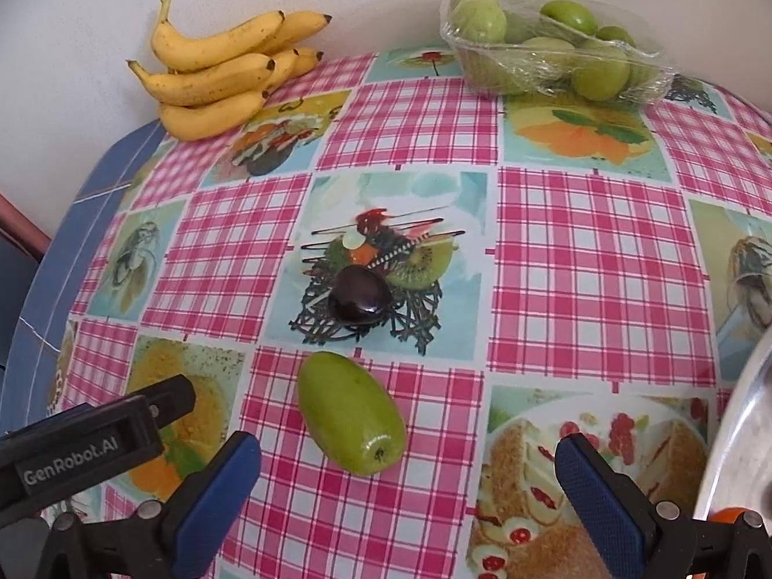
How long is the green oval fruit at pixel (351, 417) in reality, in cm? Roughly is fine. 6 cm
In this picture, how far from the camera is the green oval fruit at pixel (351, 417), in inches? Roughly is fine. 5 in
